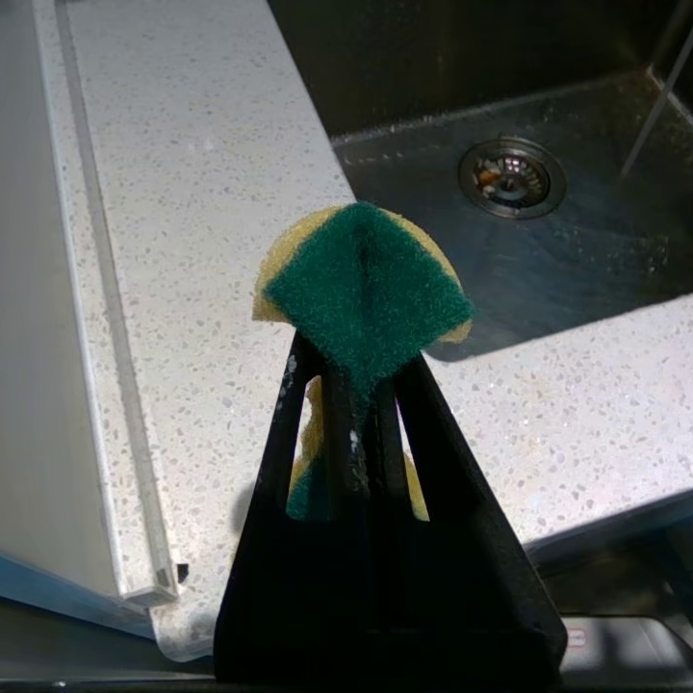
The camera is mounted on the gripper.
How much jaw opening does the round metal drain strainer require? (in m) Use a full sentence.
The width across the round metal drain strainer works out to 0.119 metres.
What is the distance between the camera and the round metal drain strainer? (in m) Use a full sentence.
Along the camera's viewing axis, the round metal drain strainer is 0.702 metres out.
